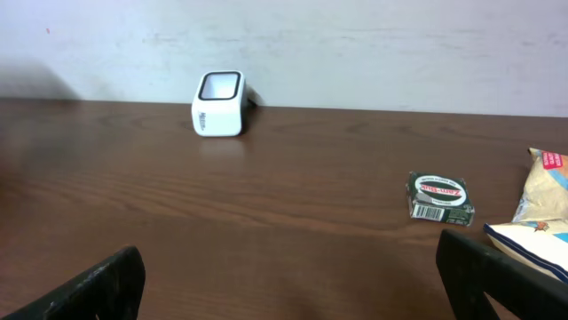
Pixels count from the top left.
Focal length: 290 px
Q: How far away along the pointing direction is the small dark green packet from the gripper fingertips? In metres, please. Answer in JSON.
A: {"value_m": 0.216}
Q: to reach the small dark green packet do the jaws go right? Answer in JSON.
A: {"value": true}
